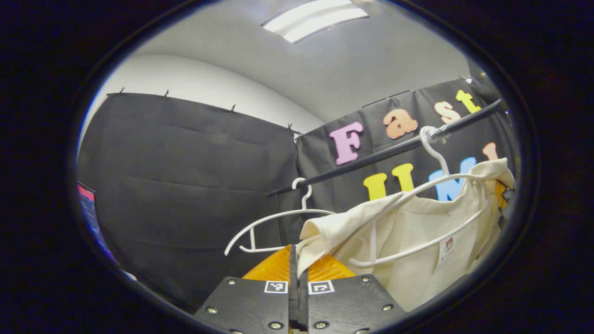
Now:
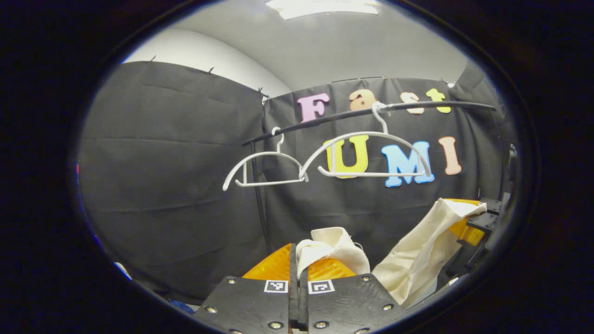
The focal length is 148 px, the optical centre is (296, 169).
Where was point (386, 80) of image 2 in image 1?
[415, 93]
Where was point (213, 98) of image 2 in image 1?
[240, 139]
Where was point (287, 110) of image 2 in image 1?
[321, 146]
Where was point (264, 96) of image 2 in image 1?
[295, 133]
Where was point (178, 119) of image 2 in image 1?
[204, 164]
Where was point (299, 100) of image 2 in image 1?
[331, 134]
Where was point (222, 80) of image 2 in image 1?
[247, 119]
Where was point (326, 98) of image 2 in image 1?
[360, 127]
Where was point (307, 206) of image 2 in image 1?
hidden
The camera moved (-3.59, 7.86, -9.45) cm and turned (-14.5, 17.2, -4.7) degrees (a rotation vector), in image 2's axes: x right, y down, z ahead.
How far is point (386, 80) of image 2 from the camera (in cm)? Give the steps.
In image 1: (415, 93)
Lens distortion: too large to triangulate
Estimated depth ≈ 86.6 cm
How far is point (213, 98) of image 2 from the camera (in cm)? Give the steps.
In image 1: (240, 139)
Lens distortion: too large to triangulate
Estimated depth ≈ 86.1 cm
